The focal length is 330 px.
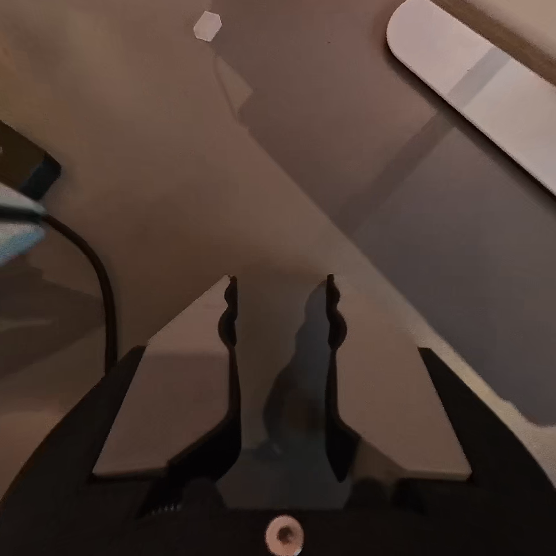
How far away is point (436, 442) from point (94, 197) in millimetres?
206

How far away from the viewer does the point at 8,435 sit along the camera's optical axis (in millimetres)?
154

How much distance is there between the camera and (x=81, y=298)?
0.175m

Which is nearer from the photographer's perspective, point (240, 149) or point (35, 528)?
point (35, 528)

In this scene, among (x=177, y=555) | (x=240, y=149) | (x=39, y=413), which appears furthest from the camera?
(x=240, y=149)

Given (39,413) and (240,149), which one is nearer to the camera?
(39,413)

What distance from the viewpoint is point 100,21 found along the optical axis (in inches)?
9.75

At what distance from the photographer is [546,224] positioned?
150 millimetres

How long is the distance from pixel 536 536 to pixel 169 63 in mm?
271

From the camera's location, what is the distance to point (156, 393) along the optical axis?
7.7 centimetres

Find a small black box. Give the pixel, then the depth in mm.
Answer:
(13, 159), 198 mm

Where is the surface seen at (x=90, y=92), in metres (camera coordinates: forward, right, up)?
(0.226, -0.119, 0.116)

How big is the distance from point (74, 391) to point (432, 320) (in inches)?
6.73

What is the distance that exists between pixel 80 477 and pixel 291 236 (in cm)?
13.1

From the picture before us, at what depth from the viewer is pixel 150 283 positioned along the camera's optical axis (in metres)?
0.171

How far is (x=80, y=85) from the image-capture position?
23.0 cm

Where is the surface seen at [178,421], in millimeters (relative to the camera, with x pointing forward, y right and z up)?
(69, -22, -32)

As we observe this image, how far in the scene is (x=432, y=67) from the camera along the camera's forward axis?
0.611ft
